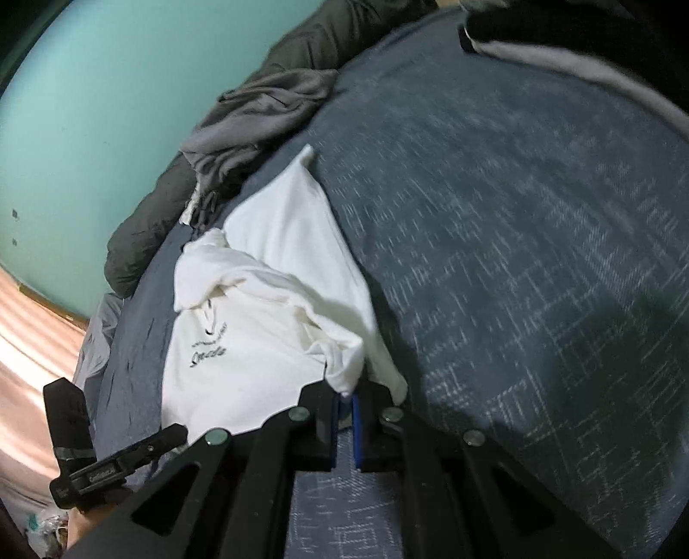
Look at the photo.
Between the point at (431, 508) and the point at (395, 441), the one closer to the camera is the point at (431, 508).
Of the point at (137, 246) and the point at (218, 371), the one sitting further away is the point at (137, 246).
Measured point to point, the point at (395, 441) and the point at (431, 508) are 3 cm apart.
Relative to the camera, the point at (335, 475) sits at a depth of 10 cm.
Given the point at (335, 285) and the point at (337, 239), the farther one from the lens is the point at (337, 239).
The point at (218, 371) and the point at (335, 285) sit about 10 cm from each other.
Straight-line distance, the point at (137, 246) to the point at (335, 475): 101 cm.
